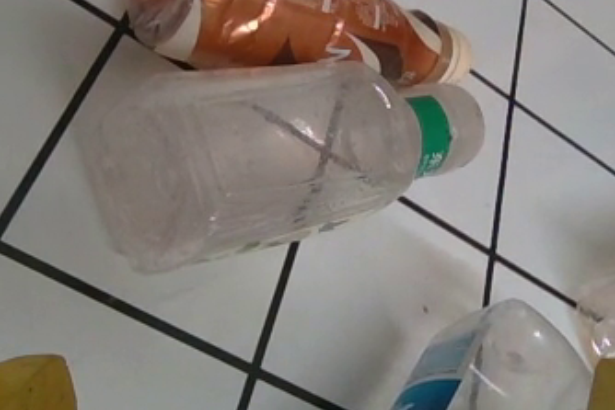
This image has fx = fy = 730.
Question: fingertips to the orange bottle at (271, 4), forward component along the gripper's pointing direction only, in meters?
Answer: Approximately 0.182 m.

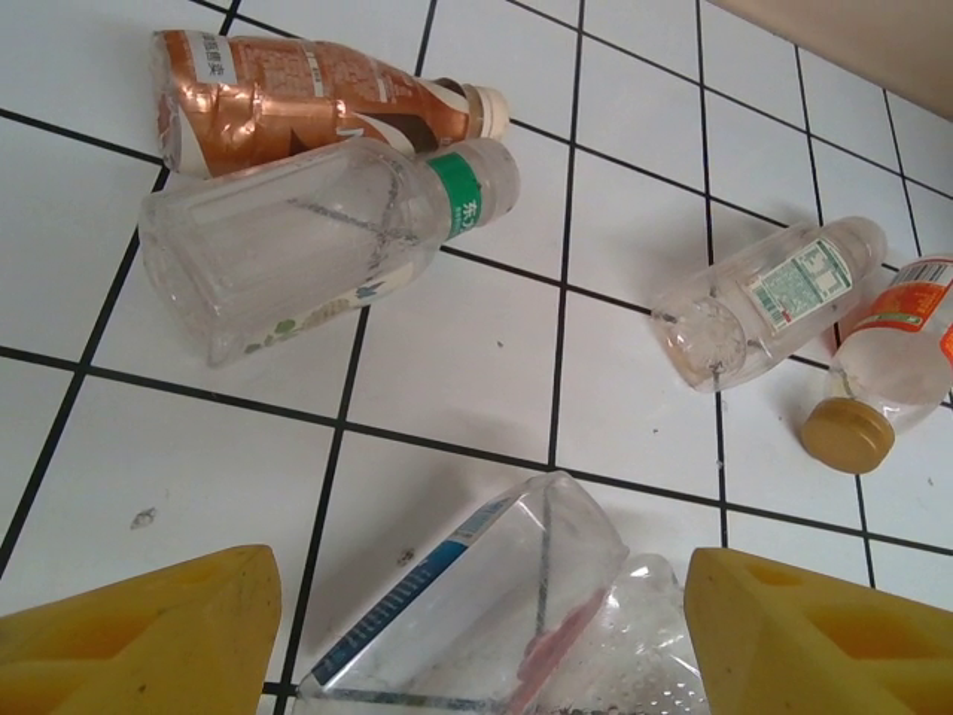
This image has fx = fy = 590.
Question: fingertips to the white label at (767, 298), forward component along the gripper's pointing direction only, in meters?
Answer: Approximately 0.199 m.

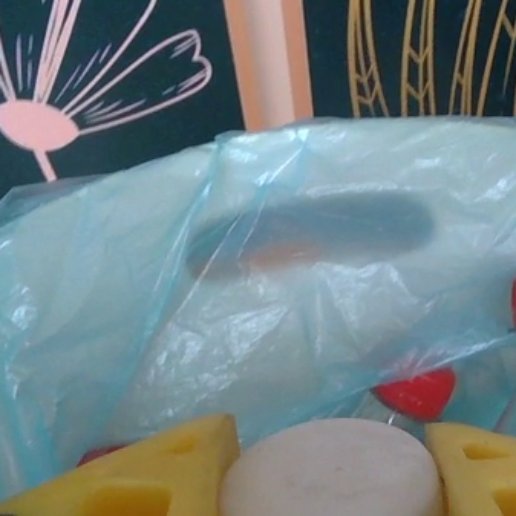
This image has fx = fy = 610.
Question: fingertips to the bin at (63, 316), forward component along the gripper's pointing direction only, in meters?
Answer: Approximately 0.062 m.

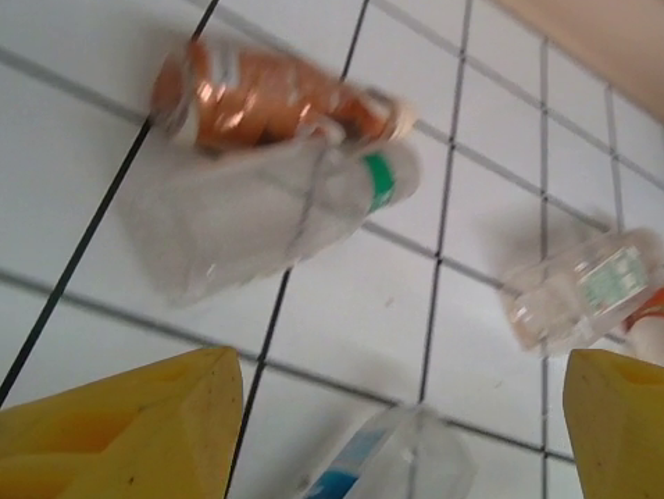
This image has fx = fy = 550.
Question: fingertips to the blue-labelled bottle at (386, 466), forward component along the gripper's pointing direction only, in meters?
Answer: Approximately 0.106 m.

